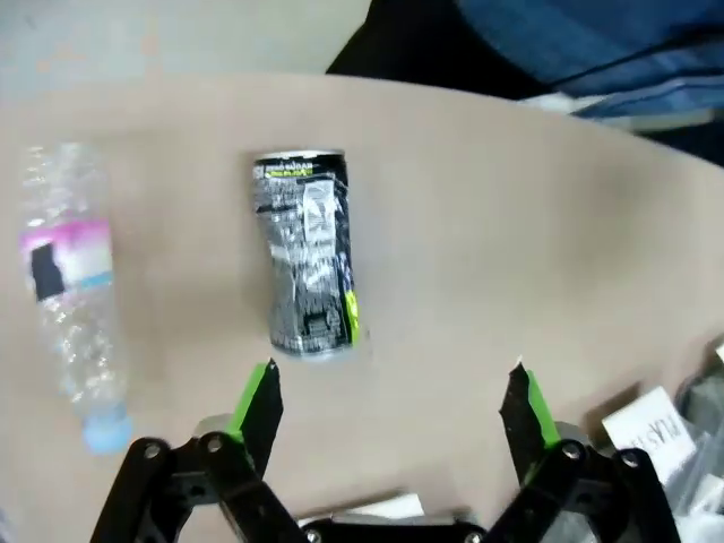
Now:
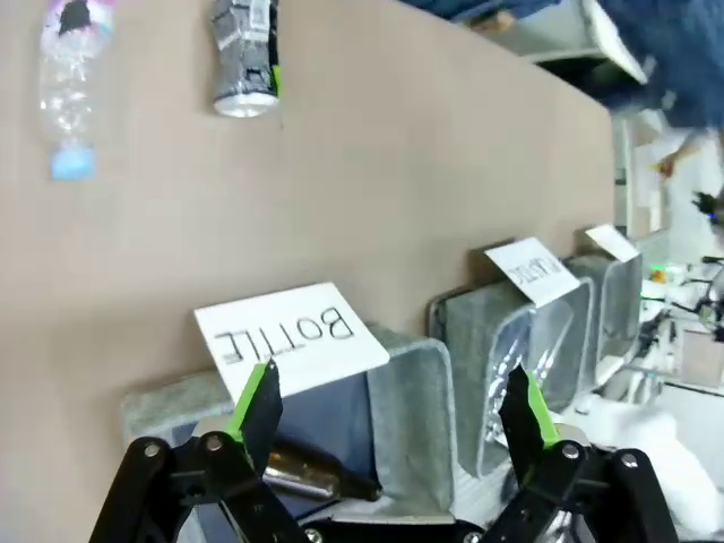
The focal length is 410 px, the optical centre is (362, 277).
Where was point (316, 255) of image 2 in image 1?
[403, 464]
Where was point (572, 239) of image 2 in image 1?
[701, 355]
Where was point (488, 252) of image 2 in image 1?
[605, 422]
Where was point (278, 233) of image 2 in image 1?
[360, 452]
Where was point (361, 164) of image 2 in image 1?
[469, 358]
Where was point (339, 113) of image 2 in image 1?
[446, 301]
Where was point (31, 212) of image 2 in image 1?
[80, 444]
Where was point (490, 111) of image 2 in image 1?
[637, 238]
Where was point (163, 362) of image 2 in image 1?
out of view
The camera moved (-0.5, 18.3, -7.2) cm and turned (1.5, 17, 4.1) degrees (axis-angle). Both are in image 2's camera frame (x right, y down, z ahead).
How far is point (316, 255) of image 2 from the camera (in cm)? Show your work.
Match in image 1: (403, 464)
Lens distortion: too large to triangulate
Depth ≈ 37.7 cm
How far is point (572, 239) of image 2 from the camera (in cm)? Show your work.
Match in image 1: (701, 355)
Lens distortion: too large to triangulate
Depth ≈ 72.5 cm
